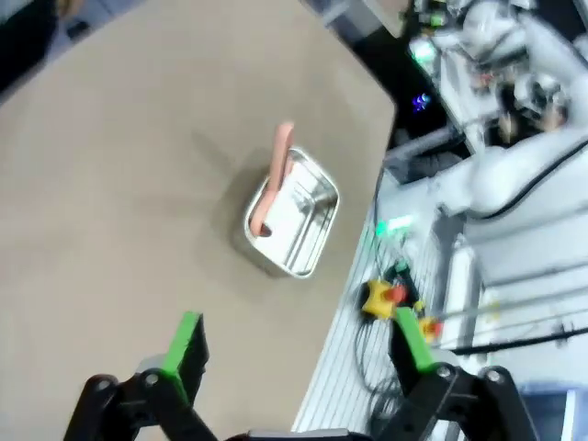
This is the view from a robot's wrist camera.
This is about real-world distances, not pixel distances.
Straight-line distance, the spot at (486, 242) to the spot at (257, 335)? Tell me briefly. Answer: Best guess: 151 centimetres.
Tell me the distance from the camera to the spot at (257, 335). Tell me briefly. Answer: Somewhere near 44 centimetres.
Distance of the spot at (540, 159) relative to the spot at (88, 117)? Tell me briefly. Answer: The distance is about 86 centimetres.
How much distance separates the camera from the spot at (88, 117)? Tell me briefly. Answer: 36 centimetres, roughly.
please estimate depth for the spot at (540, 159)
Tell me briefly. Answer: 61 centimetres from the camera.
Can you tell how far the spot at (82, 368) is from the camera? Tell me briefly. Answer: That's 29 centimetres.
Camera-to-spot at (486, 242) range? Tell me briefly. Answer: Its depth is about 153 centimetres.
